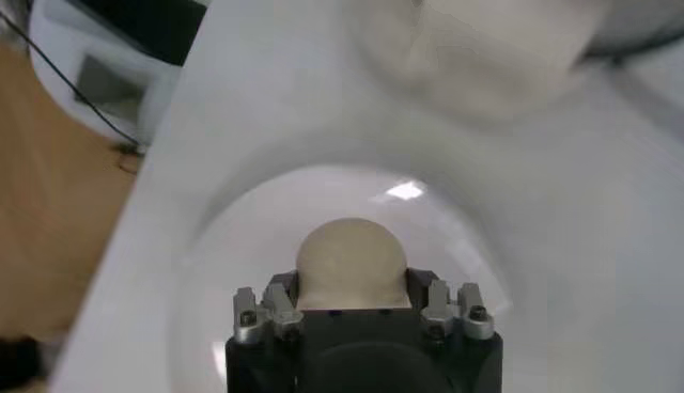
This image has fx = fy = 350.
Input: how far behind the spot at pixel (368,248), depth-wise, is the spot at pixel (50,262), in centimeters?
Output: 88.0 centimetres
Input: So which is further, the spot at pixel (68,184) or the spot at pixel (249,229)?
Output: the spot at pixel (68,184)
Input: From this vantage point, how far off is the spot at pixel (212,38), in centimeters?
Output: 36.2 centimetres
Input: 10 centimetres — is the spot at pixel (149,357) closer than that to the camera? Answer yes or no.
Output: no
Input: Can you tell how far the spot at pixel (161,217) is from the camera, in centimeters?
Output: 34.4 centimetres
